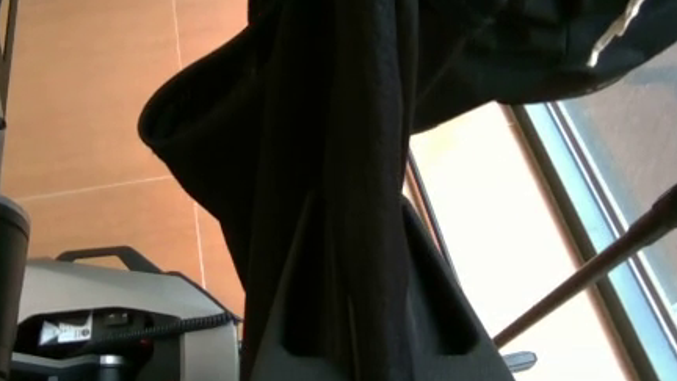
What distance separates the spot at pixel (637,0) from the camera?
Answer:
51cm.
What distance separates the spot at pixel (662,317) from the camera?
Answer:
119cm.
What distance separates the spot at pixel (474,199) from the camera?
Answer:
137cm.
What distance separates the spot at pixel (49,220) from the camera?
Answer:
123cm.
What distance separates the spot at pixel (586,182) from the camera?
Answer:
131cm.
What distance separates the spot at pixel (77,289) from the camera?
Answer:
91cm.
